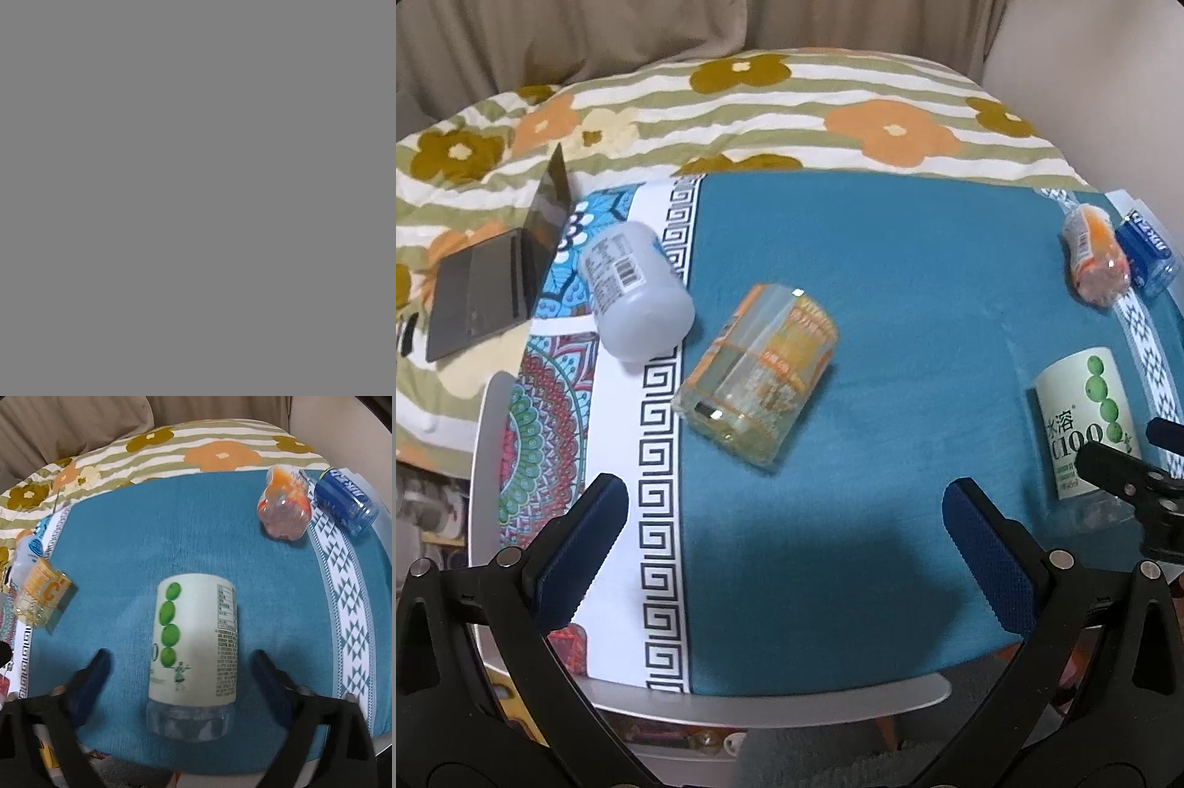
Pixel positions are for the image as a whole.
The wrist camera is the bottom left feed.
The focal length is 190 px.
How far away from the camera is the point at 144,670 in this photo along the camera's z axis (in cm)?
16.0

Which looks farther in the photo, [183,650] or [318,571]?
[318,571]

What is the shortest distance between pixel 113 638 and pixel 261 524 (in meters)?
0.213

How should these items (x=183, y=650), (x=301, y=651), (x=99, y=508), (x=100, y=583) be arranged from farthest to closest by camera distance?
(x=99, y=508) → (x=100, y=583) → (x=301, y=651) → (x=183, y=650)

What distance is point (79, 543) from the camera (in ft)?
0.792

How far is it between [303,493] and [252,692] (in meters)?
0.199

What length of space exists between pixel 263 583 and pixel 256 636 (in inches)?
2.13

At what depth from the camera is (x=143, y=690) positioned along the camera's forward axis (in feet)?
0.501

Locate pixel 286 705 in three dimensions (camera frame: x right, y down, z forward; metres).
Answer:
(0.043, 0.050, 0.065)

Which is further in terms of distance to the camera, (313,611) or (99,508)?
(99,508)

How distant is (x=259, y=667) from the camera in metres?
0.094

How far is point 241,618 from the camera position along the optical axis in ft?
0.550

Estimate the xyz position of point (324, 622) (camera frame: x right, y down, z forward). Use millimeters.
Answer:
(131, 29, 153)

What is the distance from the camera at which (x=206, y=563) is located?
0.637 feet

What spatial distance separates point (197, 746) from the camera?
0.125 metres

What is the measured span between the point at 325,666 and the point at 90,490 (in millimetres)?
937

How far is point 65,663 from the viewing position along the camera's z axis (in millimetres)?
172
